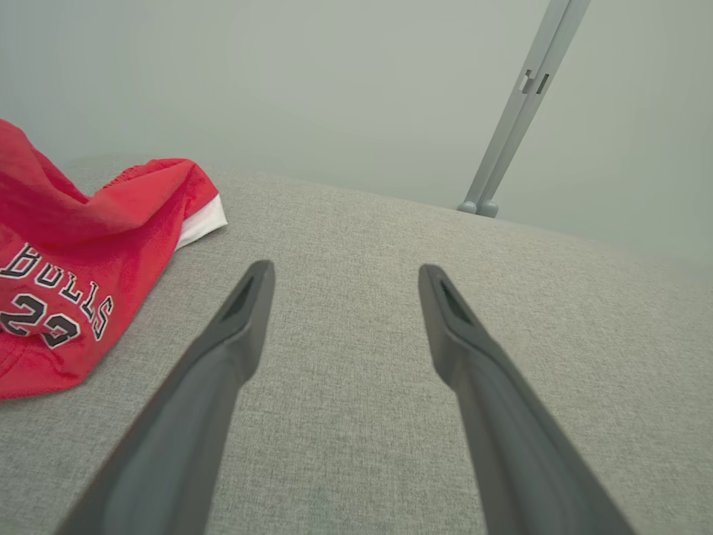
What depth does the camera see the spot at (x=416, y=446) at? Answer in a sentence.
The camera sees the spot at (x=416, y=446) at a depth of 198 millimeters.

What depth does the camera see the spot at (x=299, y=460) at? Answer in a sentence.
The camera sees the spot at (x=299, y=460) at a depth of 180 millimeters.

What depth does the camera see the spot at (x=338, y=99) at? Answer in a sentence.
The camera sees the spot at (x=338, y=99) at a depth of 623 millimeters.

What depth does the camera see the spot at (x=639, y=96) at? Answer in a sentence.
The camera sees the spot at (x=639, y=96) at a depth of 650 millimeters.

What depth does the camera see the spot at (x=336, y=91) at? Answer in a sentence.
The camera sees the spot at (x=336, y=91) at a depth of 615 millimeters.

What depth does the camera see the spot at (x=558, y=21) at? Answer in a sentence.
The camera sees the spot at (x=558, y=21) at a depth of 565 millimeters.

